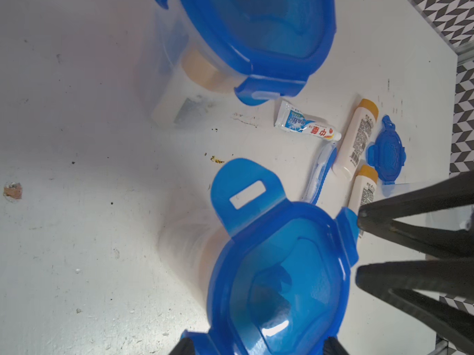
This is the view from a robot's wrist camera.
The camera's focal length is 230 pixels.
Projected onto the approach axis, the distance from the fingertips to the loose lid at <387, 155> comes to 13.6 inches.
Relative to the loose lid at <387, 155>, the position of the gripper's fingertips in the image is lower.
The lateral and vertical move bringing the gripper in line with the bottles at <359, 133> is 6.3 inches to the right and 1.3 inches up.
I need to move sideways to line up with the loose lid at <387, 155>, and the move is 9.5 inches to the right.
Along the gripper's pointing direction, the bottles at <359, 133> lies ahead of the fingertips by 11.3 inches.
